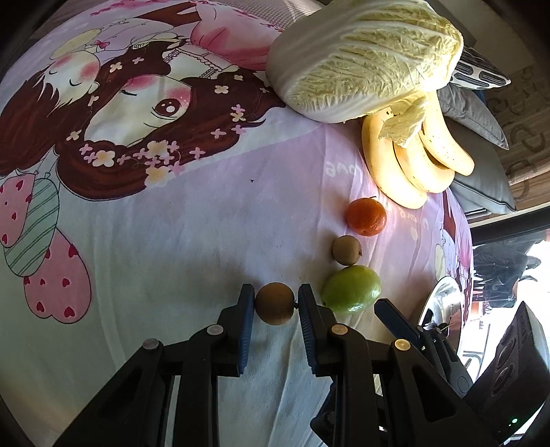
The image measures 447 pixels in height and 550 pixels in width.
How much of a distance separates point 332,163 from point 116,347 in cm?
22.5

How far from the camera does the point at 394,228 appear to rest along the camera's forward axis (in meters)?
0.216

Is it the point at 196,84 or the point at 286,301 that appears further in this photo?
the point at 196,84

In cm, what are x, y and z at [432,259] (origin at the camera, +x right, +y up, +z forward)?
(23.4, -3.3, 24.5)

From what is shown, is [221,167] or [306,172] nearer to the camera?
[221,167]

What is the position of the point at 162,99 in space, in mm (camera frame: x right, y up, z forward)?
(-89, 110, 125)

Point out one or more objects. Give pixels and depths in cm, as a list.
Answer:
- brown fruit (275,303): 11.6 cm

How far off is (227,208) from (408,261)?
8.48 inches

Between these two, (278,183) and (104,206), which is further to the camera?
(278,183)

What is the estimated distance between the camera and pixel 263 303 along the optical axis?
11.7 centimetres

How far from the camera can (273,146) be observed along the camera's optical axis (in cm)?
16.0

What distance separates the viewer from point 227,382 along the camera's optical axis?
0.115m

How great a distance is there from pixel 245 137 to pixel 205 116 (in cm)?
3.7

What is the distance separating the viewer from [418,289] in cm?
22.1

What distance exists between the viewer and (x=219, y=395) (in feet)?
0.361

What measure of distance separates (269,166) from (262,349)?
0.133 metres

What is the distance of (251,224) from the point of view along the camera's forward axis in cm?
14.2

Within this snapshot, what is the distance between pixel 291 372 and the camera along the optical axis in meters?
0.136
